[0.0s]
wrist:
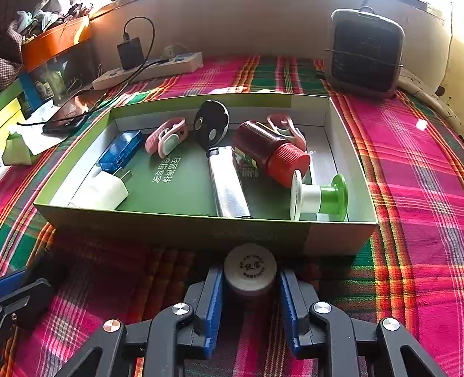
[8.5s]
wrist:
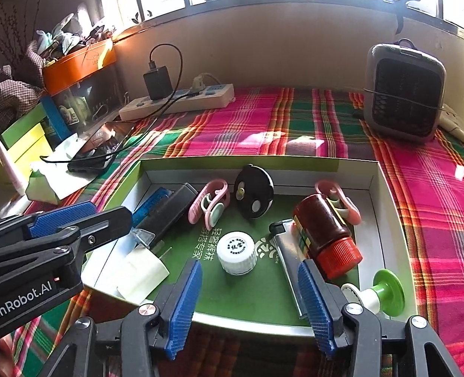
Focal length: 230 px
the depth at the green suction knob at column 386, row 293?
0.100 meters
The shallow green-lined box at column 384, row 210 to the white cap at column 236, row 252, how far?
0.121 meters
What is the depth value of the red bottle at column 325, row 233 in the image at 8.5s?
0.137 meters
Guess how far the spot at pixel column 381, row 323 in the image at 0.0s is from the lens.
0.058 meters
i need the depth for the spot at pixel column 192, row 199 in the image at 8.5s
0.196 meters
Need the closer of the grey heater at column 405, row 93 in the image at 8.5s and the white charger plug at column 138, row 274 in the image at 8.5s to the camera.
The white charger plug
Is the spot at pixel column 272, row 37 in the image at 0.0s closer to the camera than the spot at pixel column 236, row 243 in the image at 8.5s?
No
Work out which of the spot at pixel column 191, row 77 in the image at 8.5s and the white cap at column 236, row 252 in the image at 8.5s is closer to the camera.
The white cap at column 236, row 252 in the image at 8.5s
